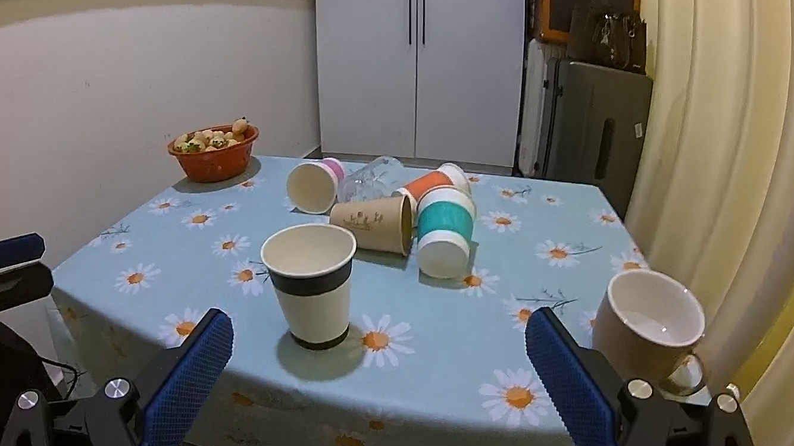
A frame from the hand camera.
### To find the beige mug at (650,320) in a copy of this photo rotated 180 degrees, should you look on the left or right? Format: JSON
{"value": "left"}

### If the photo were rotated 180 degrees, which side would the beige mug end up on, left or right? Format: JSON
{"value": "left"}

